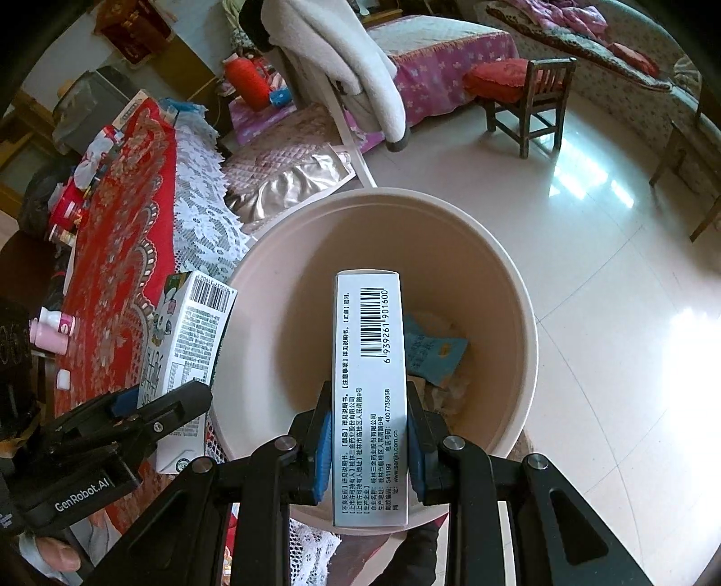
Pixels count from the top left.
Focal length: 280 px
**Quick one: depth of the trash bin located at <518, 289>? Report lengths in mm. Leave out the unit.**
152

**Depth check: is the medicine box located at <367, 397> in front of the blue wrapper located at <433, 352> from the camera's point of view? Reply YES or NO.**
YES

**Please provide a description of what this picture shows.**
A black gripper holds a narrow white printed box above a round, pale pinkish bin in a home interior, beside a table covered with a red cloth and white lace.

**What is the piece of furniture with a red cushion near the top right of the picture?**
It is a small wooden chair.

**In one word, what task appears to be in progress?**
Disposal

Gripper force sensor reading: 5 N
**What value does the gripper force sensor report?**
The gripper force sensor reports 5 N.

